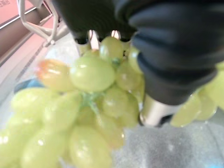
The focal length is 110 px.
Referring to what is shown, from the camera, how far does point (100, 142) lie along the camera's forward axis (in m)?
0.08

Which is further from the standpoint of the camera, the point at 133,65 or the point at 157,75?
the point at 133,65

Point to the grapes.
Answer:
(91, 73)

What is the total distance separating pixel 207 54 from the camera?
0.147 feet

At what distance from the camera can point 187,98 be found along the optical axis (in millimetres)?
57

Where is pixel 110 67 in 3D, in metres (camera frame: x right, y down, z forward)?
(-0.004, -0.018, 0.084)

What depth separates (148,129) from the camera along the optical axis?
0.14 metres

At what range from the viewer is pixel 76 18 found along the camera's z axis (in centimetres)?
6.5

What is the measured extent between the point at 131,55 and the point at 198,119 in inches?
3.67

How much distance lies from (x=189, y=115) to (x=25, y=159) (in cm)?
12.5

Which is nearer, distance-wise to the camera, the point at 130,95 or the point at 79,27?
the point at 79,27

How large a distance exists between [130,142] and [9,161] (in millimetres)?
110

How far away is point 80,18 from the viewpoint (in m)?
0.07

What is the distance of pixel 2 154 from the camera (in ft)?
0.22

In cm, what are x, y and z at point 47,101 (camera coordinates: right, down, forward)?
(-4.9, 0.8, 7.9)

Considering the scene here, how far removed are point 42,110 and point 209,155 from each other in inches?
6.24

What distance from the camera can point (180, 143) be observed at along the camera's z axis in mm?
122

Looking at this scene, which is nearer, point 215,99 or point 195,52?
point 195,52
